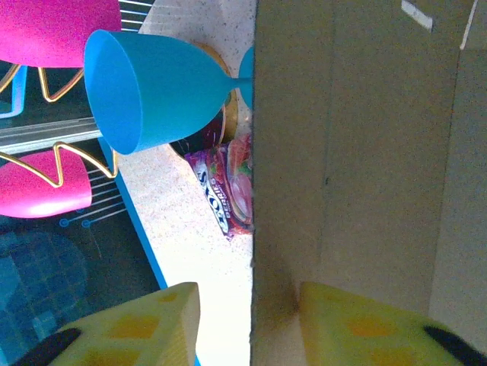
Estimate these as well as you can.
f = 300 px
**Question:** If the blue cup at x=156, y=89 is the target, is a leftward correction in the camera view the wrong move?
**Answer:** no

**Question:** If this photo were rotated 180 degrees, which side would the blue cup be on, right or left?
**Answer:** right

